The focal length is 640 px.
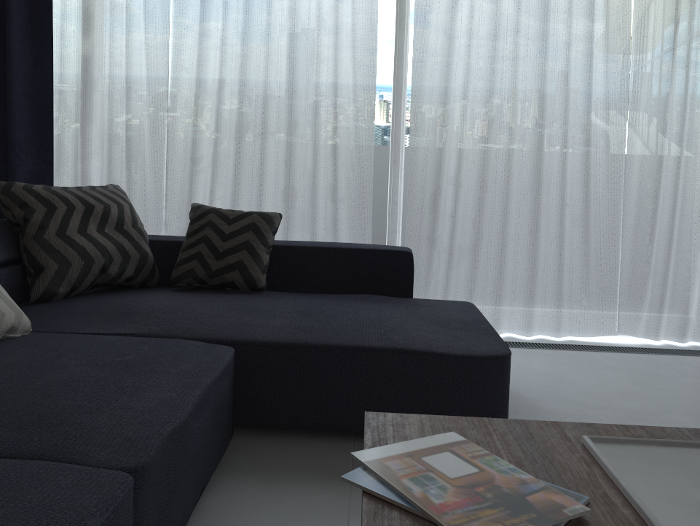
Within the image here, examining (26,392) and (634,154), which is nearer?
(26,392)

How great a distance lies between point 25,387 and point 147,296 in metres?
0.98

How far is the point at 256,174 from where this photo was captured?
341 cm

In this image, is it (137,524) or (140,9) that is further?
(140,9)

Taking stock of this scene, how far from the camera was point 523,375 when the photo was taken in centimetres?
278

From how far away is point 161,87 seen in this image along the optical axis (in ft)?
11.0

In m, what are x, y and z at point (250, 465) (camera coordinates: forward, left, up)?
(1.85, 0.28, -0.56)

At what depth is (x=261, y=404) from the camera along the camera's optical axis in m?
2.02

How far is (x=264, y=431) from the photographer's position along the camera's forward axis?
6.84 feet

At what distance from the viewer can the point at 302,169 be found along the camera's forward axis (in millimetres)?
3427

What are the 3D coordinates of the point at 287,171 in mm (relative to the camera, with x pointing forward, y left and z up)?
(3363, 331, 484)

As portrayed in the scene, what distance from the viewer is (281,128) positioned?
11.2ft

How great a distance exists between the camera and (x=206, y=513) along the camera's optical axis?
1.59 m

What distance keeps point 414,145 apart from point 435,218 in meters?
0.39

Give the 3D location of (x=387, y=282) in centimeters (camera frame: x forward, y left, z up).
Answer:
(280, -16, -8)

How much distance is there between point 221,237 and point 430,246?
1166 mm

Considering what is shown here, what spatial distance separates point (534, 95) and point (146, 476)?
2728 millimetres

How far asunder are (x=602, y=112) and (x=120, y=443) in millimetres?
2874

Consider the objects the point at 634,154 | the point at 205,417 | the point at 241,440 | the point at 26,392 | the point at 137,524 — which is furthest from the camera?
the point at 634,154

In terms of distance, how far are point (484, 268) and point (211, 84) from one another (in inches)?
69.0

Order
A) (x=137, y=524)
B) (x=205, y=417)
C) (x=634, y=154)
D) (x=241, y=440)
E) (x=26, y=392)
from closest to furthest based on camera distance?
(x=137, y=524), (x=26, y=392), (x=205, y=417), (x=241, y=440), (x=634, y=154)

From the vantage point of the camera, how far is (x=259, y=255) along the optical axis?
2.65m

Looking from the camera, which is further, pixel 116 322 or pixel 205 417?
pixel 116 322
